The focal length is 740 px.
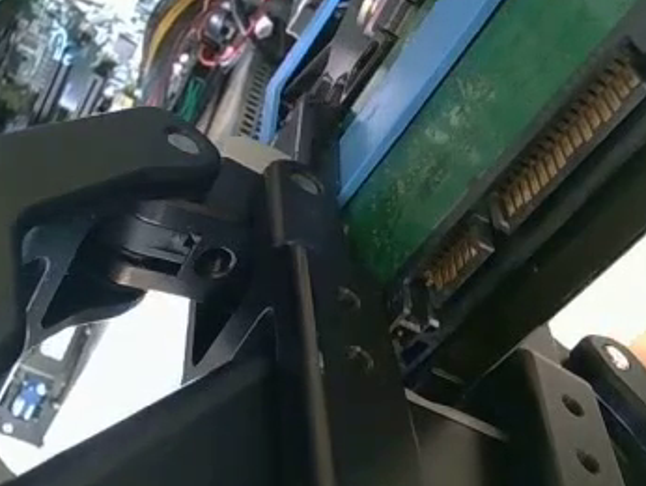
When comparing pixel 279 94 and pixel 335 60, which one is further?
pixel 279 94

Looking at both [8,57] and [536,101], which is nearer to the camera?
[536,101]

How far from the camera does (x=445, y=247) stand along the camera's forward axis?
0.105 metres

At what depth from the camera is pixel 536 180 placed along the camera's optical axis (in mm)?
95

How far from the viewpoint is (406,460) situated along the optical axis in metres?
0.074

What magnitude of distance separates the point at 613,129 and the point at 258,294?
0.162 ft

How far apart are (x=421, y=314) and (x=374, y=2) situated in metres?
0.082

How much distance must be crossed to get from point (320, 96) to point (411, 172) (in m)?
0.052

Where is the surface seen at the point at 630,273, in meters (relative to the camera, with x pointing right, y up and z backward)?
(0.218, -0.022, -0.521)

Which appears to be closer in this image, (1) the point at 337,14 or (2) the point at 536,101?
(2) the point at 536,101

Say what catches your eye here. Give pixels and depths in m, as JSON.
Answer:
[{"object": "disk", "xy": [495, 122], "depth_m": 0.101}]

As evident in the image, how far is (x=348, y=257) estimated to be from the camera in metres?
0.102

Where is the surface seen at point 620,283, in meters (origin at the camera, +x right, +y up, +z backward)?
(0.214, -0.029, -0.526)

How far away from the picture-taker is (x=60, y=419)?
18.19 inches

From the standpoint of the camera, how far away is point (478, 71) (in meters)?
0.108

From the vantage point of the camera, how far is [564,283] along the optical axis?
9.9 centimetres

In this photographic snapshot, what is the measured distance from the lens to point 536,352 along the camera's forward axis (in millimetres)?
113

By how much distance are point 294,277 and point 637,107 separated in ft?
0.151
